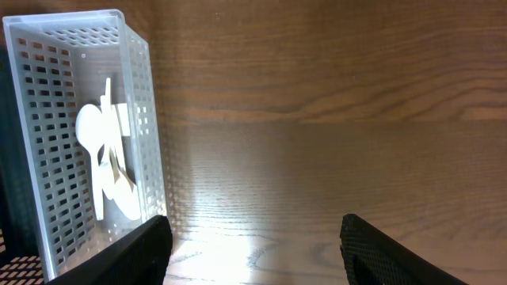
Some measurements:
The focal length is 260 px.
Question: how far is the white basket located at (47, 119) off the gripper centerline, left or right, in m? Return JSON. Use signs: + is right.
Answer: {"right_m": -0.242}

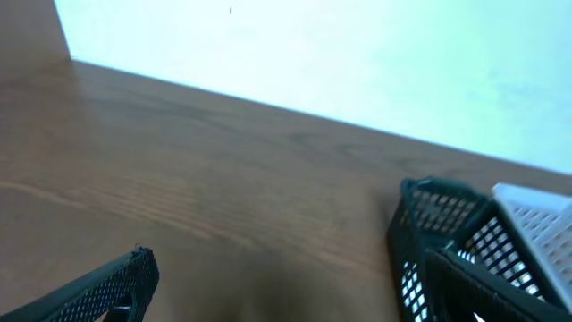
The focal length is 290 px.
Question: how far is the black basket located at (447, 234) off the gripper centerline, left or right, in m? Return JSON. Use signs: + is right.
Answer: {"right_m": 0.219}

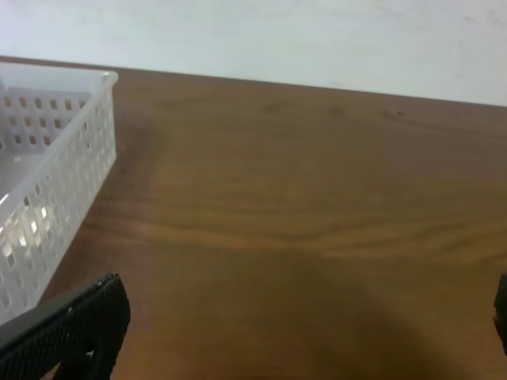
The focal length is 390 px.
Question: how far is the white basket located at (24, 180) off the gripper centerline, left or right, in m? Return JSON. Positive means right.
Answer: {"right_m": -0.165}

